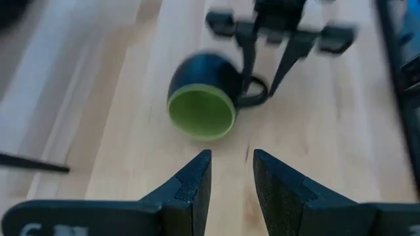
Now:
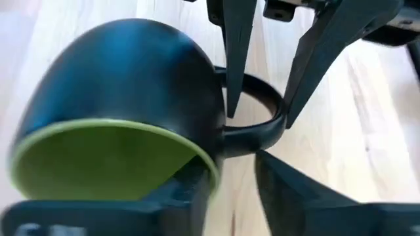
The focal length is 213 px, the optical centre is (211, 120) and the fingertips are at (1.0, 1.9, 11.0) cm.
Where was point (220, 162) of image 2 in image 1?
[237, 111]
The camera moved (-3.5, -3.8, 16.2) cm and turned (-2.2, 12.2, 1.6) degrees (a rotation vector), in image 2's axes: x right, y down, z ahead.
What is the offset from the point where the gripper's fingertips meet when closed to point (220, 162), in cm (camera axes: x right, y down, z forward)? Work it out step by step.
Match in image 1: (237, 111)
Lens distortion: small
Corrected for the turn = (237, 111) rotated by (2.2, -12.2, -1.6) degrees = (191, 103)
Parallax in y = 103 - 162 = -59 px
Pixels from centre = 103 - 120 = -17 px
Depth = (focal length * move down - pixels from centre * move ahead) / parallax = (213 * (-3.8) - (-17) * 16.2) / (-59) = (-809.4 - (-275.4)) / (-59) = -534 / (-59) = 9.1 cm
Right of the camera = (x - centre x) * depth / focal length = (220 - 211) * 9.1 / 213 = 0.4 cm
Down from the camera = (y - centre y) * depth / focal length = (162 - 120) * 9.1 / 213 = 1.8 cm
Offset = (right, down, depth) - fingertips = (0.4, 1.8, 9.1) - (1.0, 1.9, 11.0) = (-0.6, -0.1, -1.9) cm
Between the fingers? yes
